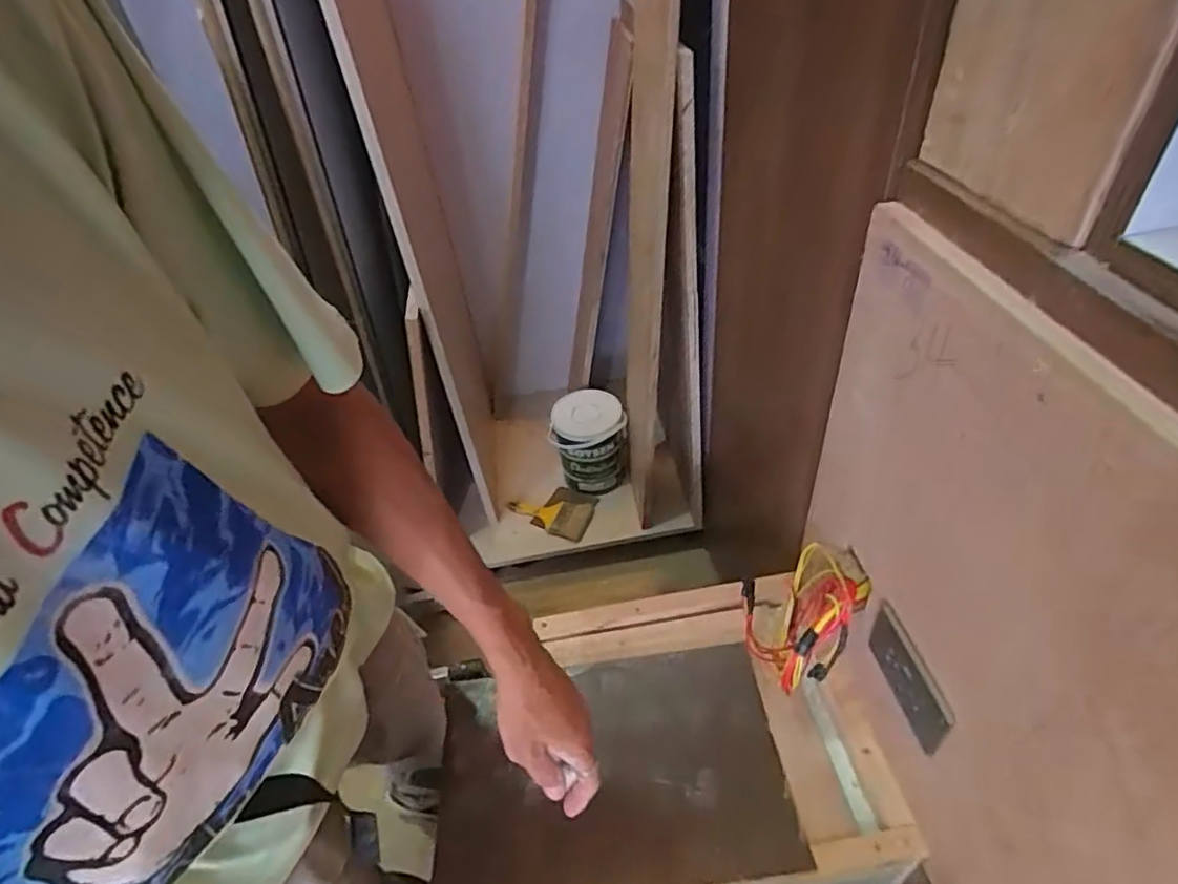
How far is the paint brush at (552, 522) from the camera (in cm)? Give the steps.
Edges: (508, 507), (593, 514)
Actual size across the view ≈ 21.6 cm
Size in pixels = sqrt((593 - 508)^2 + (514 - 507)^2) = 85 px
Focal length ≈ 630 px
Distance from the camera = focal length * actual size / size in pixels = 630 * 21.6 / 85 = 160.1 cm
